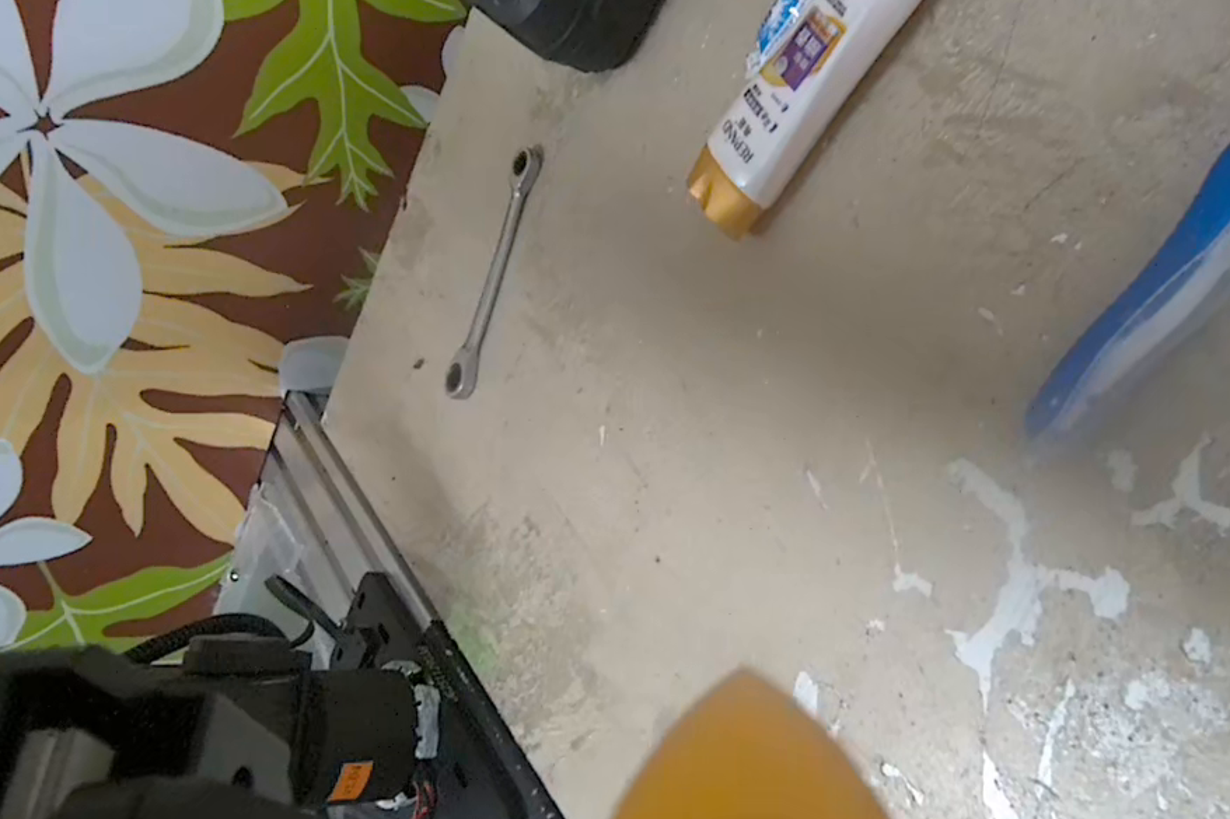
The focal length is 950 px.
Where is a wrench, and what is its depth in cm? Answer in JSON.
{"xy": [527, 163], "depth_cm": 53.4}
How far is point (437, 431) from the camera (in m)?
0.560
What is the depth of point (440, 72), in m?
0.684
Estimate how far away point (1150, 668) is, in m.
0.269
